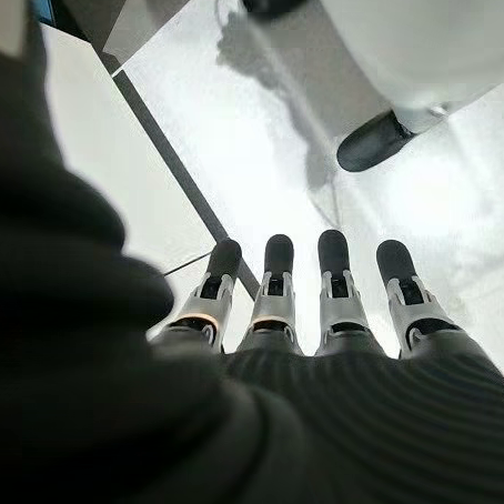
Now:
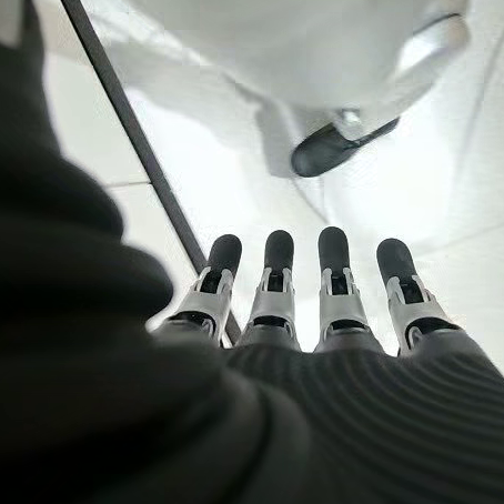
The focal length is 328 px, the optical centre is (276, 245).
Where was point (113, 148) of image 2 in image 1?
[185, 218]
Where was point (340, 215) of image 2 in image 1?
hidden
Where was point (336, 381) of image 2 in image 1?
on the gripper
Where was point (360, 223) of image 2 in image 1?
[429, 263]
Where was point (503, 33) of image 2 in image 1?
out of view
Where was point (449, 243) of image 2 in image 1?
out of view
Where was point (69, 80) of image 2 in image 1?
[142, 162]
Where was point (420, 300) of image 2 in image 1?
on the gripper
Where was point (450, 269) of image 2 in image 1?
out of view
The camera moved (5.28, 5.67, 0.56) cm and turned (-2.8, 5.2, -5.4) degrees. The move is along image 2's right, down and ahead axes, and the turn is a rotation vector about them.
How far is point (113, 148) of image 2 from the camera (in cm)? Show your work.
Same point in image 1: (185, 218)
Lens distortion: small
With the camera's turn undone = (185, 218) rotated by (2.8, -5.2, 5.4) degrees = (155, 191)
Parallax in y = 191 - 148 = 43 px
Pixels from centre = 191 - 245 = -54 px
Depth = (focal length * move down - pixels from centre * move ahead) / parallax = (328 * 5.67 - (-54) * 0.56) / 43 = (1859.76 - (-30.24)) / 43 = 1890 / 43 = 44.0 cm
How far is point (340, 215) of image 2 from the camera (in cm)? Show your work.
Same point in image 1: hidden, so can't triangulate
Depth ~ 52.4 cm
